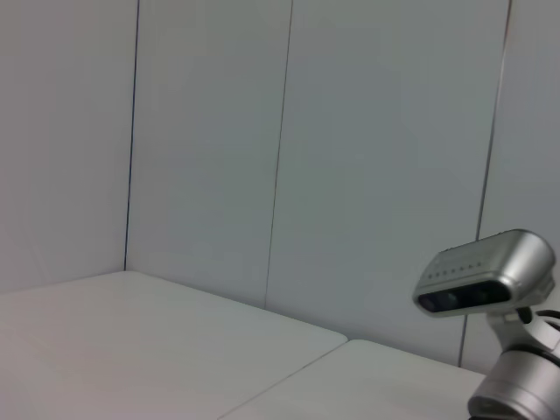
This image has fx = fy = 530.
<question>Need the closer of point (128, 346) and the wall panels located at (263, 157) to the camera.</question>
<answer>point (128, 346)</answer>
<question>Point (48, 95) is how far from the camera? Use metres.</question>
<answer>1.045 metres</answer>
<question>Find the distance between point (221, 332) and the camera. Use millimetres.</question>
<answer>932 millimetres</answer>
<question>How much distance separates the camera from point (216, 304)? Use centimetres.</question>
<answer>108.2 centimetres</answer>
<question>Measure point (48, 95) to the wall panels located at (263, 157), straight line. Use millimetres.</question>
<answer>434 millimetres</answer>
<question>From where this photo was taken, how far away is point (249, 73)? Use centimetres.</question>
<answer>109.0 centimetres</answer>
